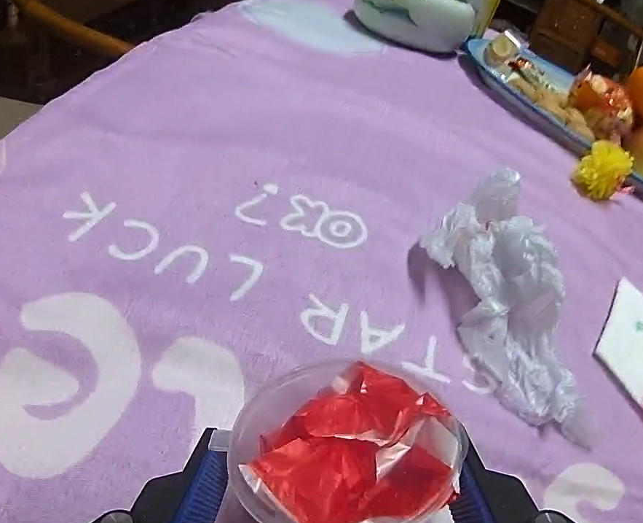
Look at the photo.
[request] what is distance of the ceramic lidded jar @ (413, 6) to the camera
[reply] About 0.416 m.
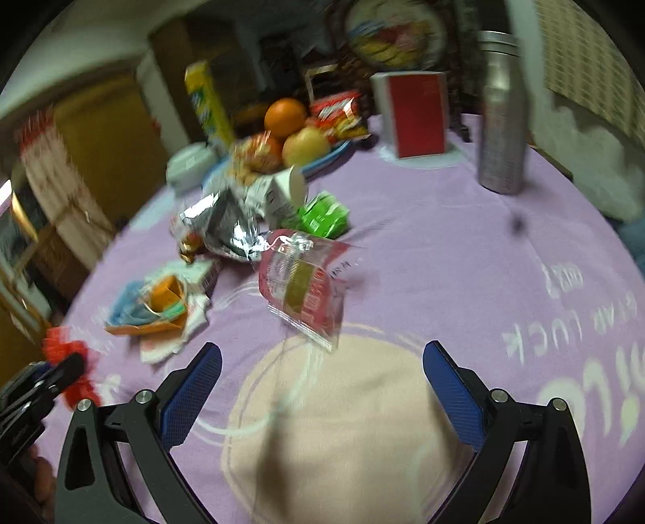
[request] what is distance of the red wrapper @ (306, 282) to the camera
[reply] About 0.161 m.
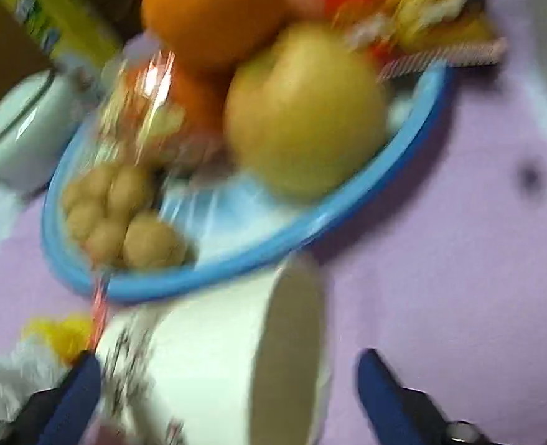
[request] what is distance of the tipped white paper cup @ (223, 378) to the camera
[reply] About 0.097 m.
